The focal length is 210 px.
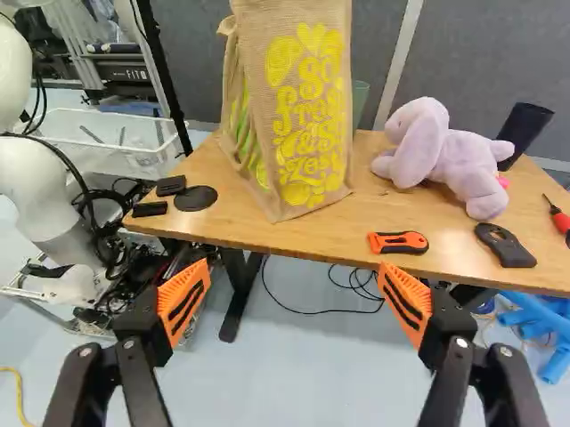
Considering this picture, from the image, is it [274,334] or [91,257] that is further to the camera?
[274,334]

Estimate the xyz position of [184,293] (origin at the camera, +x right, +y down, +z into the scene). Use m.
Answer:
(-0.071, 0.047, 0.141)

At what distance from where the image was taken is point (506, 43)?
0.673m

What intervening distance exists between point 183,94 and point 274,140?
2.930 ft

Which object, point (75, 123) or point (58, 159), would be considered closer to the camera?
point (58, 159)

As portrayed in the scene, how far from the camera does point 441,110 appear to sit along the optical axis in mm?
455

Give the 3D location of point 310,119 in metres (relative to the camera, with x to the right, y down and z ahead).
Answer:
(0.030, -0.165, 0.340)

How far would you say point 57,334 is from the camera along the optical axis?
34.69 inches

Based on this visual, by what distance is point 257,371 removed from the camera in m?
0.828

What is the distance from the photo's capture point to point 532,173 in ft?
2.035

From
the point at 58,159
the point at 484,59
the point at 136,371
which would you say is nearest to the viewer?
the point at 136,371

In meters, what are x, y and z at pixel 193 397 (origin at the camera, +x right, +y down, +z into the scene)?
(-0.354, 0.631, 0.760)

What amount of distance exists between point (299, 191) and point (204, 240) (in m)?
0.206

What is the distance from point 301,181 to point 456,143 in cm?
36.5

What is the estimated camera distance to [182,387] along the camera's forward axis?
78.0cm

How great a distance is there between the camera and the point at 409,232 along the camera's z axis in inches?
16.01

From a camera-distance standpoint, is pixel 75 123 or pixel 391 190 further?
pixel 75 123

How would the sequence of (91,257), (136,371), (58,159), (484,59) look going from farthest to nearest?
(484,59) → (91,257) → (58,159) → (136,371)

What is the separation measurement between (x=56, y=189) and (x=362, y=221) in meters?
0.700

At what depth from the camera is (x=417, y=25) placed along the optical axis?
0.707 metres

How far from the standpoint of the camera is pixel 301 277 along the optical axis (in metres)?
1.142

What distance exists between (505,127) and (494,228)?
0.354m

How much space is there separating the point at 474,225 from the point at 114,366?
597mm
